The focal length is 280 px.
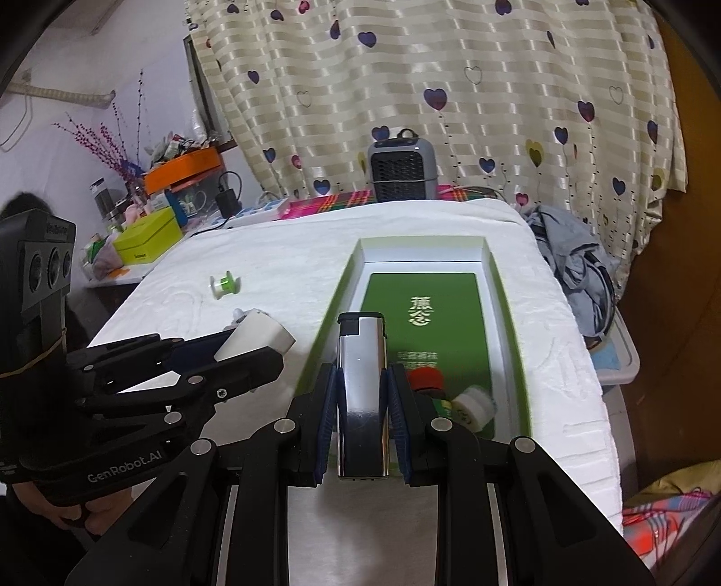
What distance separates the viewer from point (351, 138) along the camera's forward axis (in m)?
0.656

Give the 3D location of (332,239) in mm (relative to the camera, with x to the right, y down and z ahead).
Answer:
(-39, -92, 402)

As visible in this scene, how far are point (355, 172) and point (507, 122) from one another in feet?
1.479

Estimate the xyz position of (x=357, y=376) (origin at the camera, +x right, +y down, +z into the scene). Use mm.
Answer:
(-1, 33, 118)

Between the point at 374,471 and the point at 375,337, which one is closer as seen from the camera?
the point at 374,471

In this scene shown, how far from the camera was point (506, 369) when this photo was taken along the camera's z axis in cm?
18.3

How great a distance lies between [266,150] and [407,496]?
2.771ft

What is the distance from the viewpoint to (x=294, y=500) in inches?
5.67

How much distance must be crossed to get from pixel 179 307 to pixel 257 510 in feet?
1.321

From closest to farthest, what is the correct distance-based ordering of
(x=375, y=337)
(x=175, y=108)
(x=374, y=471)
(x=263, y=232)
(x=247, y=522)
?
(x=247, y=522) → (x=374, y=471) → (x=375, y=337) → (x=263, y=232) → (x=175, y=108)

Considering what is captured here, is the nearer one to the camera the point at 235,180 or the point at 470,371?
the point at 470,371

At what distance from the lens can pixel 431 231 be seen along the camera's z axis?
36.8 centimetres

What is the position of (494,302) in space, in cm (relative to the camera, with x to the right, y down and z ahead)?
(12.7, 0.0, 23.9)

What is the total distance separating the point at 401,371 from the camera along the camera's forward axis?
0.363 ft

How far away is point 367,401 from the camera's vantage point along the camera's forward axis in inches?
4.44

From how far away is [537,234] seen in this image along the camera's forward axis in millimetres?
509

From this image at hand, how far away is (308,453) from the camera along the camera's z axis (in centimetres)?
7.1

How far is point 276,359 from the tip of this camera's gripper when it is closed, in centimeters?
4.4

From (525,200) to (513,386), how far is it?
2.345 feet

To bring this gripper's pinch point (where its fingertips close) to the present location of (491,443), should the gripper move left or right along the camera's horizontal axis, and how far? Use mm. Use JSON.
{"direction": "right", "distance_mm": 40}

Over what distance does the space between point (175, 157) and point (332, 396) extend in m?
0.945

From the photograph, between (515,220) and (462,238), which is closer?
(462,238)

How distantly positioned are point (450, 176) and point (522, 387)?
68.8 centimetres

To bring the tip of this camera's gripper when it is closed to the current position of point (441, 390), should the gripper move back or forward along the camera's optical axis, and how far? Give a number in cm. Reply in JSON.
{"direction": "forward", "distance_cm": 3.2}

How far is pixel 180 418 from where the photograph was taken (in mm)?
74

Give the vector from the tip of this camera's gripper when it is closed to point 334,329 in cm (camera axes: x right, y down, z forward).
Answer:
(-2.2, -1.3, 10.8)

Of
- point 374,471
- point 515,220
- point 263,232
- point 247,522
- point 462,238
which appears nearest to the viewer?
point 247,522
